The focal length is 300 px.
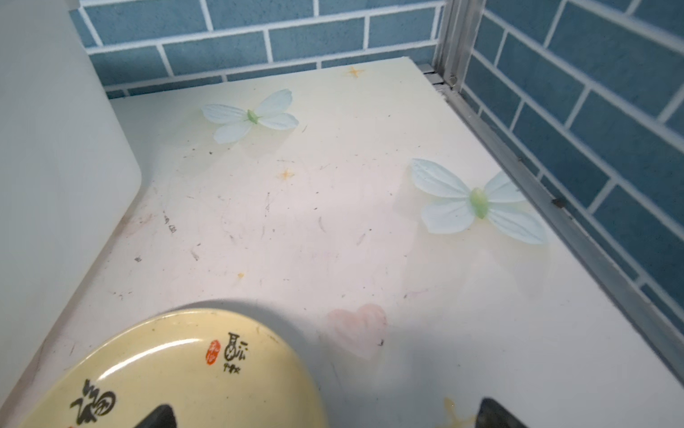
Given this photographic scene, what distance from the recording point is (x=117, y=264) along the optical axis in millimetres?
204

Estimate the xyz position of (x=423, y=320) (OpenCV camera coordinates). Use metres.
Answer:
(0.049, 0.061, 0.183)

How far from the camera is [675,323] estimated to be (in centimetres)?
23.2

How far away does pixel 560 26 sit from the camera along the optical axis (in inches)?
11.94

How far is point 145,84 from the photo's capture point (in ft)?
1.25

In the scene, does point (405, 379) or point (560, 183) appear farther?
point (560, 183)

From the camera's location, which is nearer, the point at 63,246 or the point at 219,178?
the point at 63,246

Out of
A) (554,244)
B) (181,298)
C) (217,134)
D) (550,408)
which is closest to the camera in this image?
(550,408)

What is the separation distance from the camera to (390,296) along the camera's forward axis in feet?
0.64

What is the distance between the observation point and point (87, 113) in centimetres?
19.1

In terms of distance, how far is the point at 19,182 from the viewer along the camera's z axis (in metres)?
0.15

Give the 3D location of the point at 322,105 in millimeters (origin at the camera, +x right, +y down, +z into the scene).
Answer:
(-23, -112, 353)

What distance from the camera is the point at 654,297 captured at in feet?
0.80

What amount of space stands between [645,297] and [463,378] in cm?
19.4

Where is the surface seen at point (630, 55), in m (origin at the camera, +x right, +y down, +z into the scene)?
(0.211, -0.108, 0.252)

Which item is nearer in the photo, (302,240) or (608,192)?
(302,240)

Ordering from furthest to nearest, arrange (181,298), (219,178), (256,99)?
(256,99) → (219,178) → (181,298)

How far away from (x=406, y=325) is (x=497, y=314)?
0.182ft

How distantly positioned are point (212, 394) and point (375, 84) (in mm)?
347

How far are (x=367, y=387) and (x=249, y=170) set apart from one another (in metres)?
0.20

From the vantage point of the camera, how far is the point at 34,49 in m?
0.15

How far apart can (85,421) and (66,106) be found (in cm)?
16.6

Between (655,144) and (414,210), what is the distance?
173mm
